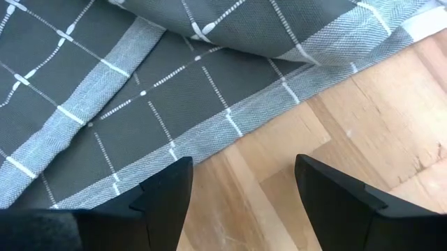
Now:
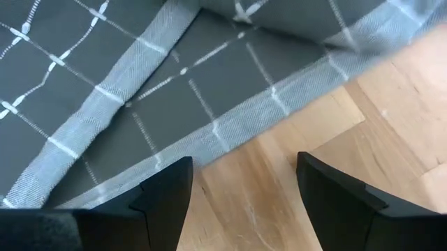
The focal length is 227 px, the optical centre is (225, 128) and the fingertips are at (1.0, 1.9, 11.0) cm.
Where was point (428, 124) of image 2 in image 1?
[390, 144]
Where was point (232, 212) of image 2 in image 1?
[202, 232]
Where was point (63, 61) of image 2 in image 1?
[28, 81]
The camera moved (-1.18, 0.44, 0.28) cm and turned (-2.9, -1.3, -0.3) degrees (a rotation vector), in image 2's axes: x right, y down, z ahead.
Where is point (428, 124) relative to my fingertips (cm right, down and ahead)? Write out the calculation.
Match in image 1: (390, 144)
Lens distortion: small
With the camera's turn undone = (390, 144) rotated by (2.9, 1.3, 0.3) degrees = (398, 134)
Parallax in x = 398 - 428 = -30 px
Pixels from centre = 398 - 225 = 173 px
Depth = (focal length * move right - pixels from centre * move ahead) / parallax = (227 * (-1.18) - 173 * 0.28) / (-30) = (-267.86 - 48.44) / (-30) = -316.3 / (-30) = 10.5 cm
Right of the camera = (x - centre x) * depth / focal length = (428 - 225) * 10.5 / 227 = 9.4 cm
Down from the camera = (y - centre y) * depth / focal length = (124 - 128) * 10.5 / 227 = -0.2 cm
From the fingertips = (right, down, depth) - fingertips = (9.4, -0.2, 10.5) - (1.0, 1.9, 11.0) = (8.4, -2.1, -0.5) cm
Would closing now pinch that exact spot? no
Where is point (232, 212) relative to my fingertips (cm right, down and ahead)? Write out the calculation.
Match in image 1: (202, 232)
Lens distortion: small
With the camera's turn undone = (202, 232) rotated by (2.9, 1.3, 0.3) degrees = (207, 218)
Parallax in x = 207 - 232 = -25 px
Pixels from centre = 207 - 225 = -18 px
Depth = (focal length * move right - pixels from centre * move ahead) / parallax = (227 * (-1.18) - (-18) * 0.28) / (-25) = (-267.86 - (-5.04)) / (-25) = -262.82 / (-25) = 10.5 cm
Right of the camera = (x - centre x) * depth / focal length = (232 - 225) * 10.5 / 227 = 0.3 cm
Down from the camera = (y - centre y) * depth / focal length = (212 - 128) * 10.5 / 227 = 3.9 cm
From the fingertips = (right, down, depth) - fingertips = (0.3, 3.9, 10.5) - (1.0, 1.9, 11.0) = (-0.7, 2.0, -0.5) cm
Would closing now pinch that exact spot? maybe
